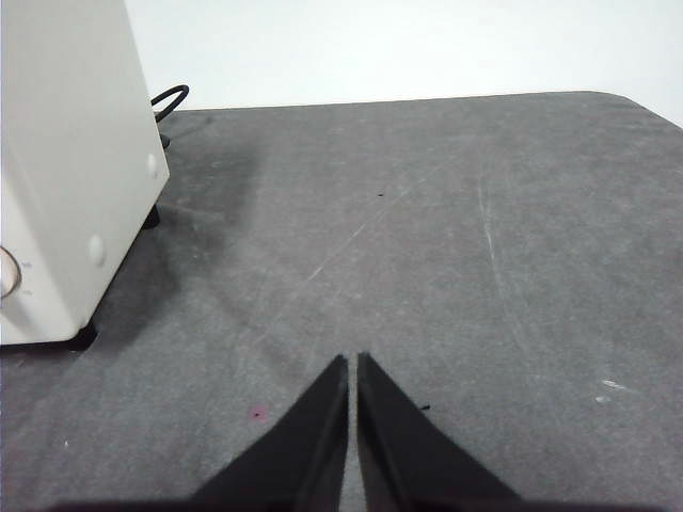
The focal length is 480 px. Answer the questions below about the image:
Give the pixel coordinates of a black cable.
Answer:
(172, 106)

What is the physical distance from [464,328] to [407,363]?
0.05 metres

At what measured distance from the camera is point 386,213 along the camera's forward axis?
1.370ft

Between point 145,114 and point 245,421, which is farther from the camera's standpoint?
point 145,114

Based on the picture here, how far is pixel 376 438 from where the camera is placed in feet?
0.29

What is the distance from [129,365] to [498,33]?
599mm

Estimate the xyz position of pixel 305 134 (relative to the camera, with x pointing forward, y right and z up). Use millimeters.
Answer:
(583, -54, 145)

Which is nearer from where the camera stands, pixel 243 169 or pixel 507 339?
pixel 507 339

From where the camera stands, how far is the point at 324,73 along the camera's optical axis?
0.66 m

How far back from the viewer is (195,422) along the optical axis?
246 mm

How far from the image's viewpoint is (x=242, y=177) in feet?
1.59

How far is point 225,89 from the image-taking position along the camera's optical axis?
2.168 feet

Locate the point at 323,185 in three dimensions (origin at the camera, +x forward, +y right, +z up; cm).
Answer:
(46.9, -2.5, 6.8)

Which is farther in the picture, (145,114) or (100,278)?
(145,114)

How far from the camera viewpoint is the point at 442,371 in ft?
0.89

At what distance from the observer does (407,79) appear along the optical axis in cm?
66.5

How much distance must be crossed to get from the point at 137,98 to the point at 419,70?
419mm

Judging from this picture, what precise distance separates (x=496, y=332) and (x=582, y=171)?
0.26 meters
